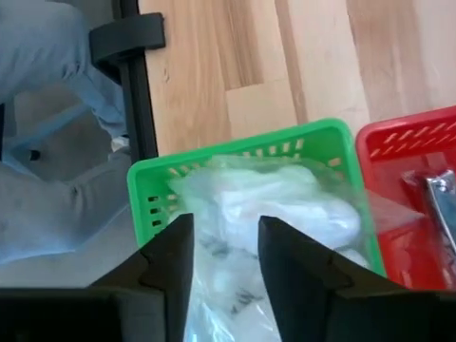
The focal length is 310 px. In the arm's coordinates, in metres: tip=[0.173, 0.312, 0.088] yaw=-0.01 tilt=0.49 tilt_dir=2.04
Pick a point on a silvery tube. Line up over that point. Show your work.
Silvery tube: pixel (453, 223)
Going straight down, the gripper lands at: (237, 218)
Gap right in the image ~ 0.112 m
Gap up in the image ~ -0.004 m
Image right, in the arm's axes = (cos(yaw), sin(yaw)) = (cos(-0.01), sin(-0.01)) = (1.000, -0.010)
Image up, in the arm's axes = (-sin(yaw), cos(yaw)) = (0.010, 1.000)
Move = gap right * image right + gap up * image up = 0.112 * (1.000, -0.010) + (-0.004) * (0.010, 1.000) = (0.112, -0.005) m
New position = tip + move = (0.173, 0.312) + (0.112, -0.005) = (0.285, 0.307) m
Distance to move = sqrt(0.112**2 + (-0.005)**2) = 0.112 m
Lined up to begin with (within 0.02 m)? 0.112 >= 0.02, so no
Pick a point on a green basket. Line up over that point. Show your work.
Green basket: pixel (154, 180)
Going straight down, the gripper lands at: (237, 218)
Gap right in the image ~ -0.048 m
Gap up in the image ~ 0.019 m
Image right, in the arm's axes = (cos(yaw), sin(yaw)) = (cos(-0.01), sin(-0.01)) = (1.000, -0.010)
Image up, in the arm's axes = (-sin(yaw), cos(yaw)) = (0.010, 1.000)
Move = gap right * image right + gap up * image up = -0.048 * (1.000, -0.010) + 0.019 * (0.010, 1.000) = (-0.048, 0.019) m
New position = tip + move = (0.173, 0.312) + (-0.048, 0.019) = (0.125, 0.331) m
Distance to move = sqrt((-0.048)**2 + 0.019**2) = 0.052 m
Lined up to begin with (within 0.02 m)? 0.052 >= 0.02, so no
